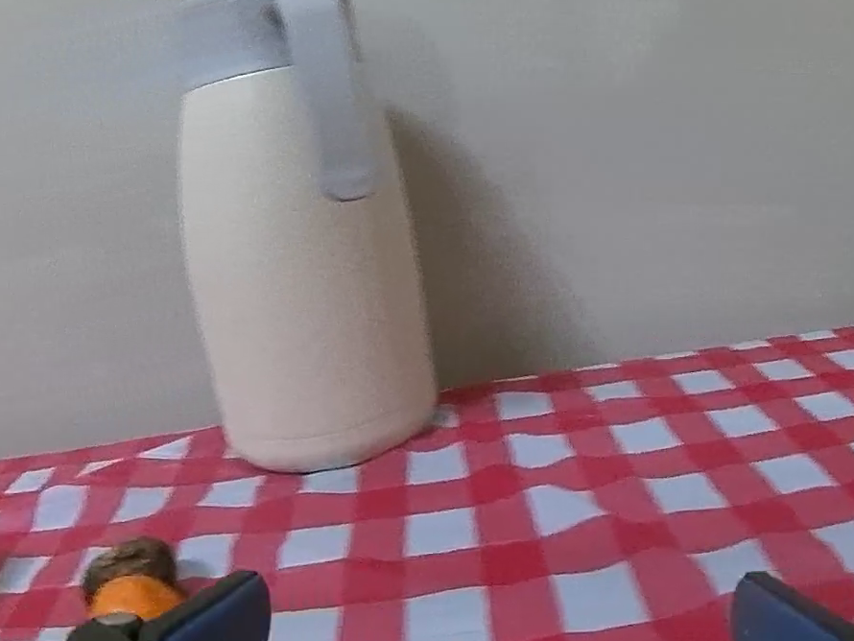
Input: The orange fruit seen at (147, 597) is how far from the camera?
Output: Around 222 mm.
